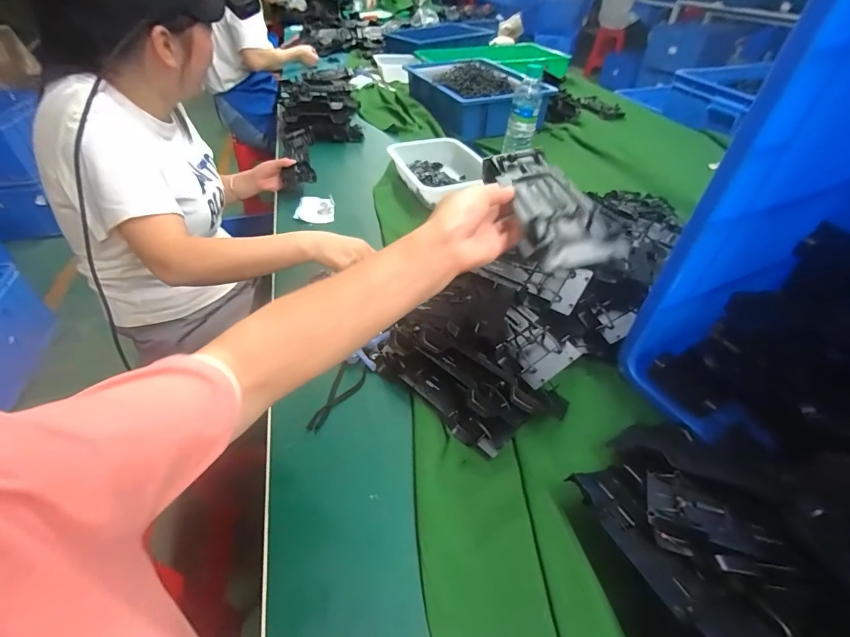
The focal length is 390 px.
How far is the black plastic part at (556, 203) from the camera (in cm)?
38.8
